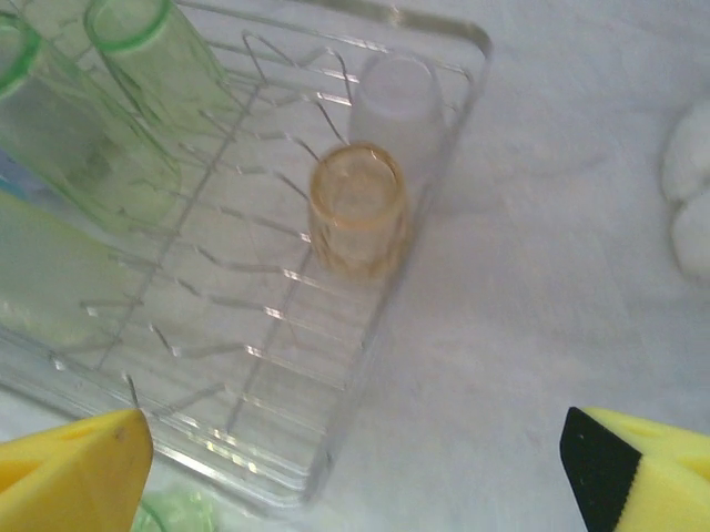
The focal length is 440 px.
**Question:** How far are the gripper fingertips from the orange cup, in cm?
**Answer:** About 16.8 cm

